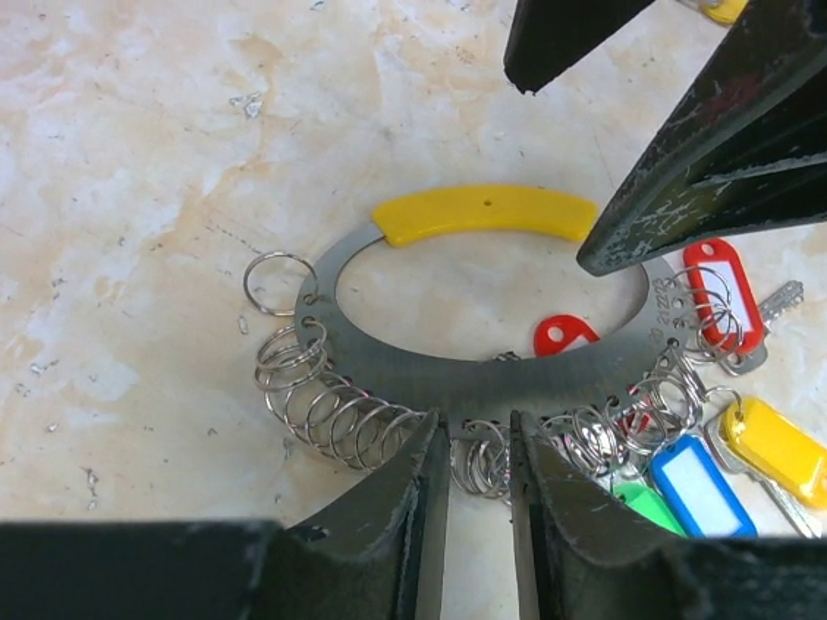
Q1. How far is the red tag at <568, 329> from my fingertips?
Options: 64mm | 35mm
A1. 64mm

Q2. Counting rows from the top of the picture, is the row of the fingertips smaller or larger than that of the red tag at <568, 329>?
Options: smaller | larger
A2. larger

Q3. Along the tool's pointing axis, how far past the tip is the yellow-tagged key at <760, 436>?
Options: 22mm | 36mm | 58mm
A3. 22mm

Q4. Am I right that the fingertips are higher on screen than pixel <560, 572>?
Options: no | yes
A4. yes

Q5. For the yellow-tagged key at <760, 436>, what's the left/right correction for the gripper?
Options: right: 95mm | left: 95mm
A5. right: 95mm

